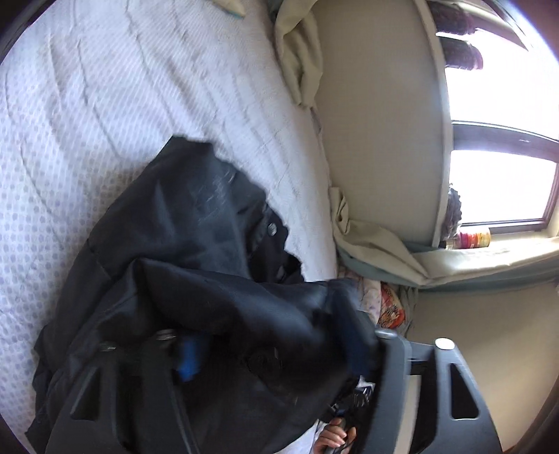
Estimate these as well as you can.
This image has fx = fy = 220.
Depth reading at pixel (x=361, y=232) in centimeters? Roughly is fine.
96 centimetres
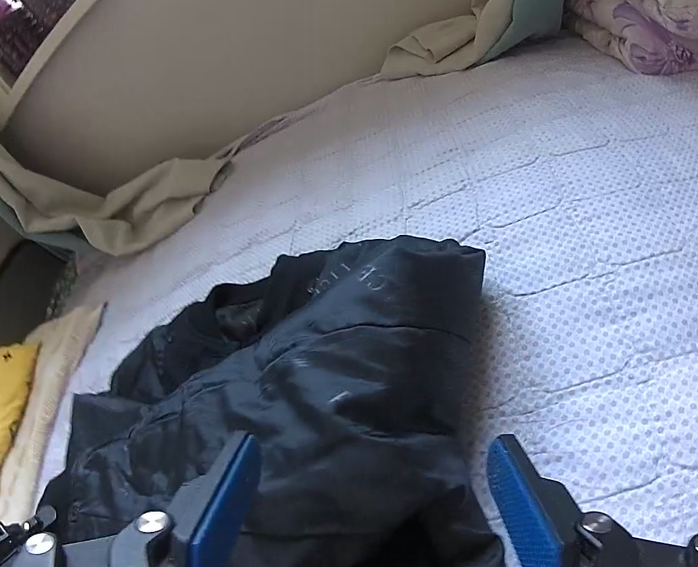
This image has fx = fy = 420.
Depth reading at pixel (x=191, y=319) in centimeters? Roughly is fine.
44 centimetres
